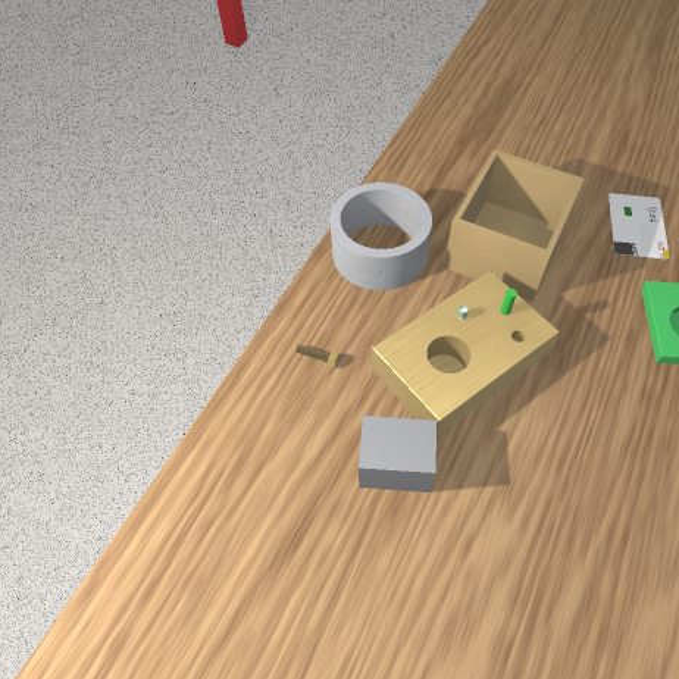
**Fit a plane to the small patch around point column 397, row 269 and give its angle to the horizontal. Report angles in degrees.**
about 90°

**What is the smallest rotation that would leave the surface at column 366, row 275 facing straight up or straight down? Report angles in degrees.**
about 90°

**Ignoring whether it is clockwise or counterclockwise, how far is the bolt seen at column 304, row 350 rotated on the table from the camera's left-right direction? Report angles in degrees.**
about 22°

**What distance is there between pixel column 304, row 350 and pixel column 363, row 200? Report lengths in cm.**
about 17 cm

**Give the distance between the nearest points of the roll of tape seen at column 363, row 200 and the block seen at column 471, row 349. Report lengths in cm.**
about 5 cm

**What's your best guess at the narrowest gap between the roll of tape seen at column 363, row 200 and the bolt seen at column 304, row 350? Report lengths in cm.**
about 8 cm

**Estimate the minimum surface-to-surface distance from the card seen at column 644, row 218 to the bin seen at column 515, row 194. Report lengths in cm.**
about 5 cm

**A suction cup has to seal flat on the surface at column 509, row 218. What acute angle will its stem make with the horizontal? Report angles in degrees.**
about 89°

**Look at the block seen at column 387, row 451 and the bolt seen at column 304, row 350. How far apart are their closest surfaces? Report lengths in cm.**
about 7 cm

